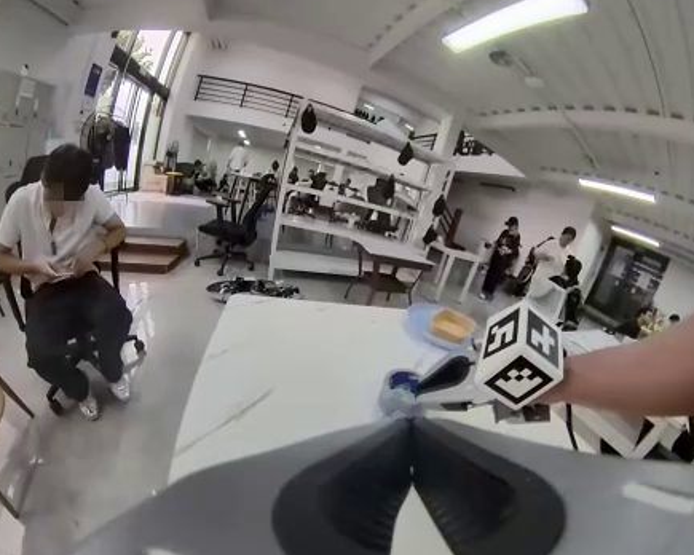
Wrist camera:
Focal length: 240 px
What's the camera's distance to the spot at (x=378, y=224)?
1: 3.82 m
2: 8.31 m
1
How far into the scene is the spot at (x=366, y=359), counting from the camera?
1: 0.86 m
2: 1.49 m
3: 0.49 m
3
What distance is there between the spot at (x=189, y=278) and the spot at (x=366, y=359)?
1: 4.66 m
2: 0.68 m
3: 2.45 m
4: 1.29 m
3
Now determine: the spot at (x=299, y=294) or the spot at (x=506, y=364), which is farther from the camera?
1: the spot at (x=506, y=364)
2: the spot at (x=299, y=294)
2
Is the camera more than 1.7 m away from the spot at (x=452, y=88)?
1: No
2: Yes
2
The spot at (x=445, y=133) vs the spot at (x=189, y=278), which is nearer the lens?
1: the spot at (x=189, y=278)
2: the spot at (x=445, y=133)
1
